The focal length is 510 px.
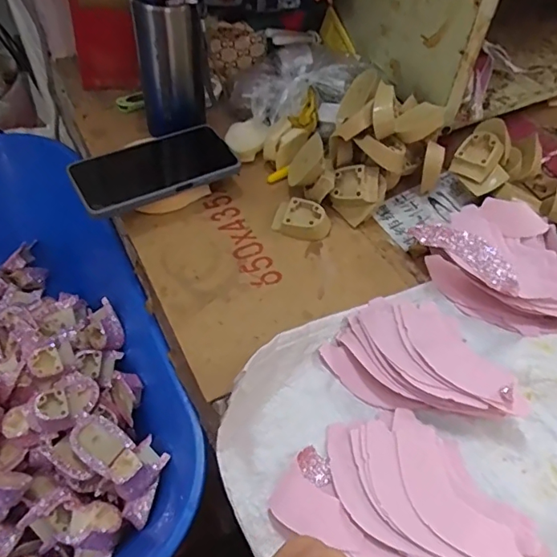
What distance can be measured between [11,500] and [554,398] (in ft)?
1.625

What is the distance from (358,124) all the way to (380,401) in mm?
264

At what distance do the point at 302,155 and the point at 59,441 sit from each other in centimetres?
38.3

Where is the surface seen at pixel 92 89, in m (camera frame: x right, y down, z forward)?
(-0.240, -0.244, 0.663)

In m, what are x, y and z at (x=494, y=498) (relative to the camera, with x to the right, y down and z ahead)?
(0.161, 0.163, 0.382)

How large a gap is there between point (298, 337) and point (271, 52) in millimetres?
386

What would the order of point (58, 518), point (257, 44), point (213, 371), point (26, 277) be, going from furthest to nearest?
point (26, 277)
point (257, 44)
point (58, 518)
point (213, 371)

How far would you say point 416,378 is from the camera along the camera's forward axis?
1.349 feet

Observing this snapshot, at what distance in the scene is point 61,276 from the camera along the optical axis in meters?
0.750

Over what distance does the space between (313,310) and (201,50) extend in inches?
11.61

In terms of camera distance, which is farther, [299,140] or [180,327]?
[299,140]

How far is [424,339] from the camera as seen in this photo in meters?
0.427

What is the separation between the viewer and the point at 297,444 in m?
0.403

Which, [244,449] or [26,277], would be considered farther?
[26,277]

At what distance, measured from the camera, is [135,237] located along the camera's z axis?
0.523 m

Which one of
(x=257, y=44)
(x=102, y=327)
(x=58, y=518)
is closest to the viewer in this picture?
(x=58, y=518)

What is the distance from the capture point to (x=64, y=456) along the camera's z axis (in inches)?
20.32

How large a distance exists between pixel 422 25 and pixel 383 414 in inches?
15.59

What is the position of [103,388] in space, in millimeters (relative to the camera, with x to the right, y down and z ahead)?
(-193, 121, 566)

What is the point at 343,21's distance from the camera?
2.168 ft

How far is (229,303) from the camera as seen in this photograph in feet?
1.562

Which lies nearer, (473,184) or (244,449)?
(244,449)

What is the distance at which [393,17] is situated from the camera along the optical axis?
572 mm
